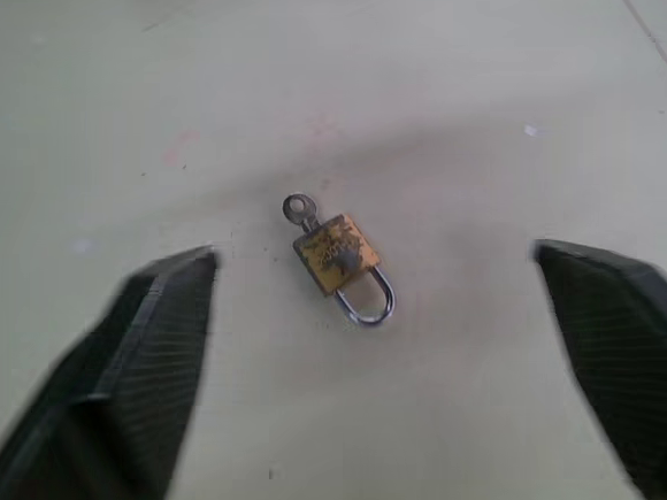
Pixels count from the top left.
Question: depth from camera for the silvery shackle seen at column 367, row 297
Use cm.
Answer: 15.8 centimetres.

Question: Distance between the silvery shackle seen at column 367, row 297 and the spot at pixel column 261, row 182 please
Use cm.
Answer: 5.7 centimetres.

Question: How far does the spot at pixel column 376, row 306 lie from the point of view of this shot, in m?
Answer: 0.156 metres.

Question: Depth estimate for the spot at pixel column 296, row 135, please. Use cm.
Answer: 17.7 centimetres.

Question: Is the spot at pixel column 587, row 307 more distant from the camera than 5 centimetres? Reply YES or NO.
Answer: YES.

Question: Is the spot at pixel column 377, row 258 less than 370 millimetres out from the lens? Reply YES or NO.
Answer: YES.

